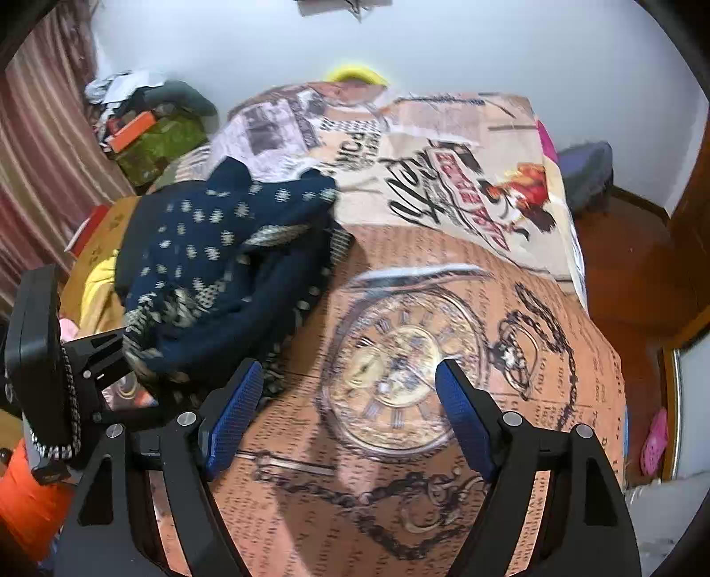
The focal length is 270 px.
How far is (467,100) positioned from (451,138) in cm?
12.6

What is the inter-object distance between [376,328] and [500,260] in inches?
5.68

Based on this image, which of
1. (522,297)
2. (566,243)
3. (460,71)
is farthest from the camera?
(460,71)

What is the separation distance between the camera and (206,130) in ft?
4.58

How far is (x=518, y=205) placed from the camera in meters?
0.36

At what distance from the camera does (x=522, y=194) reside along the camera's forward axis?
1.213 ft

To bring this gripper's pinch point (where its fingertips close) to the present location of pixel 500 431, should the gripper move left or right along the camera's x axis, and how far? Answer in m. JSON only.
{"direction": "right", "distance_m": 0.045}

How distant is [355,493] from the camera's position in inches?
5.34

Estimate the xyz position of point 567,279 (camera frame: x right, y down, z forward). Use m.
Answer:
(0.311, -0.019, 0.293)

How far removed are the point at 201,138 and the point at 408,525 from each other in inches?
76.85

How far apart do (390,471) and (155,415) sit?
14.8cm

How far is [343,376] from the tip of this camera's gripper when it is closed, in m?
0.08

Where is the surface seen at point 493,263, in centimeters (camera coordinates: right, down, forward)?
(13.5, -2.7, 22.5)

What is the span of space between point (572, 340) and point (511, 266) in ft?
0.32

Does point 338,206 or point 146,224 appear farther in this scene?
point 146,224

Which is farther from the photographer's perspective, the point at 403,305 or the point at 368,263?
the point at 368,263

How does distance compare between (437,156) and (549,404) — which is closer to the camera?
(549,404)

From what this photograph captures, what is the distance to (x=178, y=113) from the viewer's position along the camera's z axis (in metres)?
1.12

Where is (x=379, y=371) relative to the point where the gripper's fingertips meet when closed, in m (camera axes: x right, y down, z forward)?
(0.023, 0.021, 0.065)

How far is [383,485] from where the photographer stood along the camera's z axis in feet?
0.45

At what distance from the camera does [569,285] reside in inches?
11.30

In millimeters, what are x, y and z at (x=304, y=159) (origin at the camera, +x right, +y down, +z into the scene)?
(-74, -234, 435)

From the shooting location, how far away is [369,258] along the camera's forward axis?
0.25 metres

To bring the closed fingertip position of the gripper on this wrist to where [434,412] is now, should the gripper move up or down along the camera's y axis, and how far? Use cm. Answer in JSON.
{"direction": "down", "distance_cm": 4.5}

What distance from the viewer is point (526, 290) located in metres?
0.21

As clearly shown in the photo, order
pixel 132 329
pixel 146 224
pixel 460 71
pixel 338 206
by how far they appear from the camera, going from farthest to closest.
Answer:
pixel 460 71, pixel 146 224, pixel 338 206, pixel 132 329

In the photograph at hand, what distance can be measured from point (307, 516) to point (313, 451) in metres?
0.05
